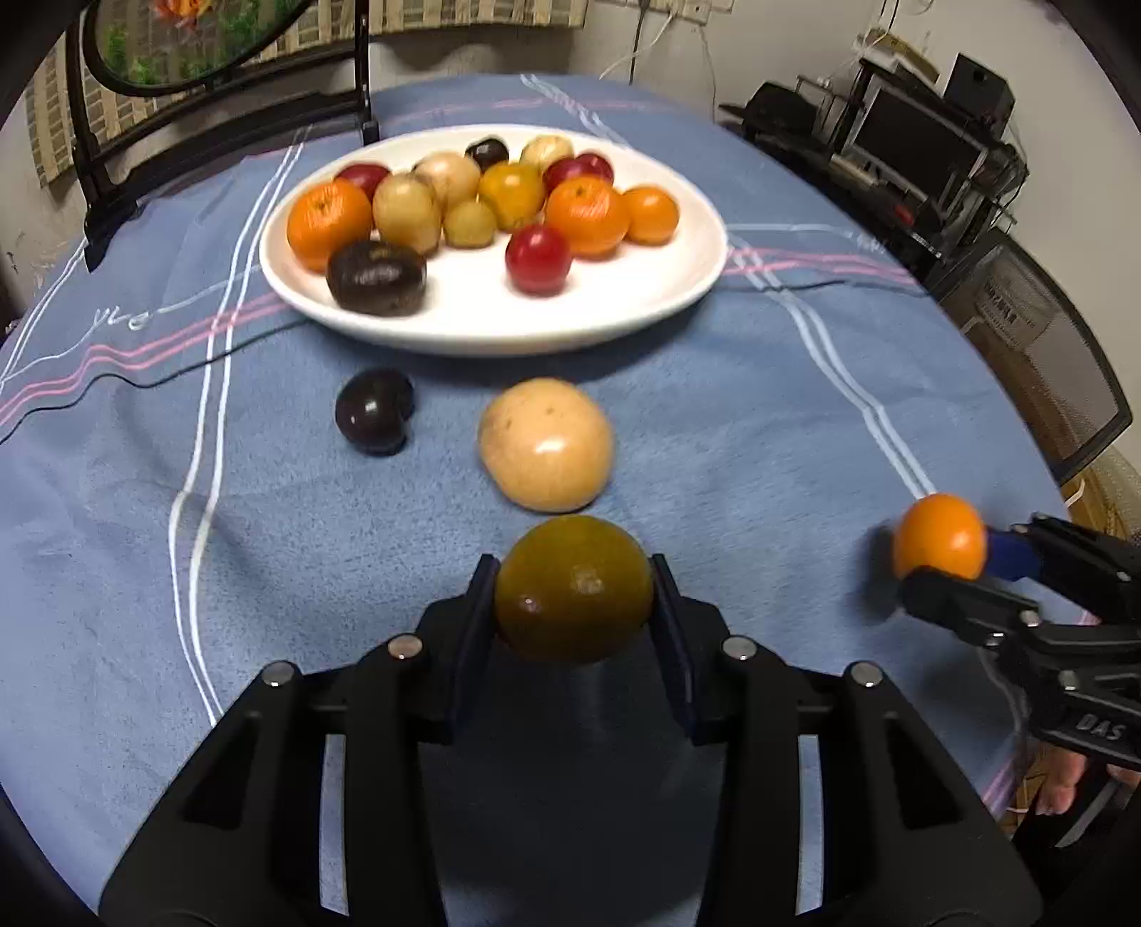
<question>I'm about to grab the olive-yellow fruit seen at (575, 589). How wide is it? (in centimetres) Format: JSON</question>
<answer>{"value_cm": 3.9}</answer>
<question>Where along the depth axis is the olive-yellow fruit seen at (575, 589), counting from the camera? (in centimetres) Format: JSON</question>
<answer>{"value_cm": 9.6}</answer>
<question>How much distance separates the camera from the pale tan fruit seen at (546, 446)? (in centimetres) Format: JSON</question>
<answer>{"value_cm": 13.1}</answer>
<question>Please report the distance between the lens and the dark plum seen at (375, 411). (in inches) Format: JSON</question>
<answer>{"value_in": 5.5}</answer>
